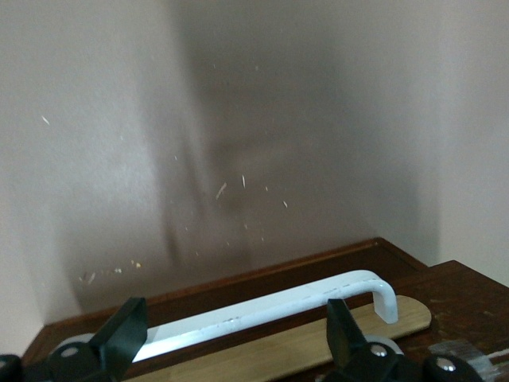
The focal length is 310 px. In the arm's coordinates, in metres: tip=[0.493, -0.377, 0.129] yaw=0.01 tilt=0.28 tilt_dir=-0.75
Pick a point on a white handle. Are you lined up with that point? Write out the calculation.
White handle: pixel (200, 328)
Spot straight below the gripper: (237, 311)
Offset right in the picture ≈ -0.019 m
Offset up in the picture ≈ 0.001 m
Picture right, in the arm's axes = (cos(yaw), sin(yaw)) = (cos(0.01), sin(0.01)) = (1.000, 0.010)
Picture up, in the arm's axes = (-sin(yaw), cos(yaw)) = (-0.010, 1.000)
Move = offset right * picture right + offset up * picture up = -0.019 * (1.000, 0.010) + 0.001 * (-0.010, 1.000) = (-0.019, 0.001) m
New position = tip + move = (0.493, -0.377) + (-0.019, 0.001) = (0.474, -0.376) m
Length of the move = sqrt((-0.019)^2 + 0.001^2) = 0.019 m
Lined up (within 0.02 m)? 0.019 < 0.02, so yes
